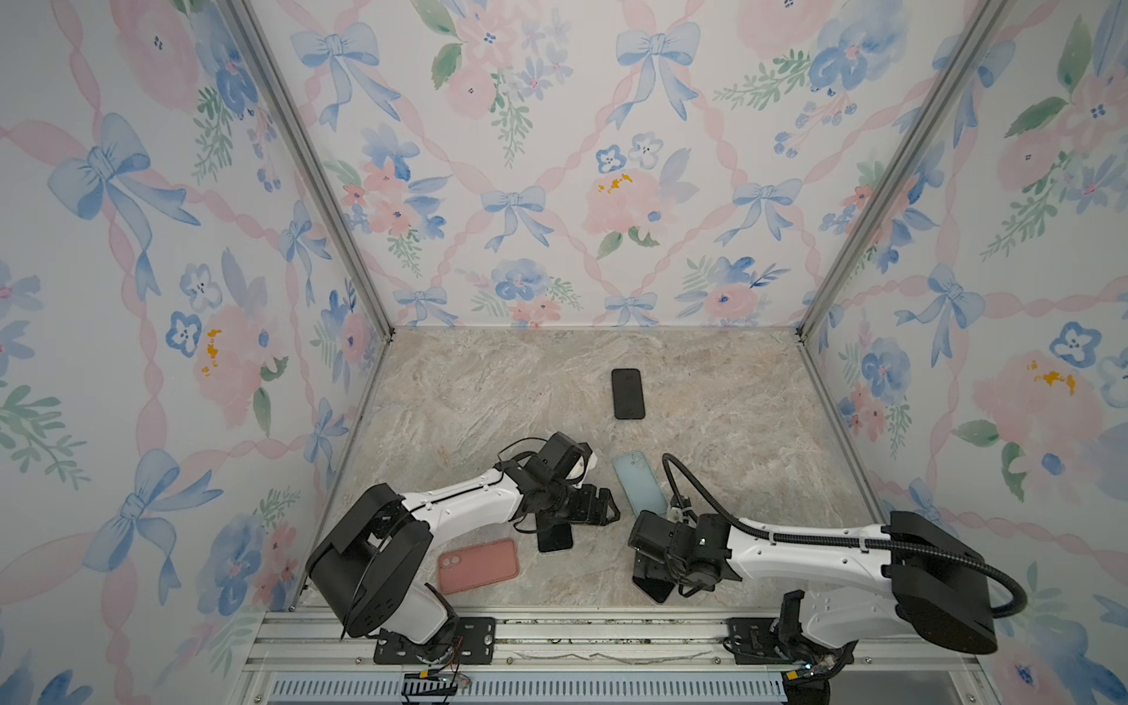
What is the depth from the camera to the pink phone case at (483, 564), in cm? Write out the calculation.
Physical span ≈ 13.4 cm
Edges: (448, 573), (518, 555)
Span in pixels = sqrt((518 - 448)^2 + (573 - 555)^2) = 72 px
Focal length ≈ 440 px
Depth = focal length * physical span / span in pixels = 440 * 13.4 / 72 = 81.9 cm
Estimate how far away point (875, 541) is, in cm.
46.7
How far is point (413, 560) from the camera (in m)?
0.434
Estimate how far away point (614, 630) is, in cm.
77.4
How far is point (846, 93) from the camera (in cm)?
81.5
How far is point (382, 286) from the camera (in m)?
1.155
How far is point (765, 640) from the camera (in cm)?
75.1
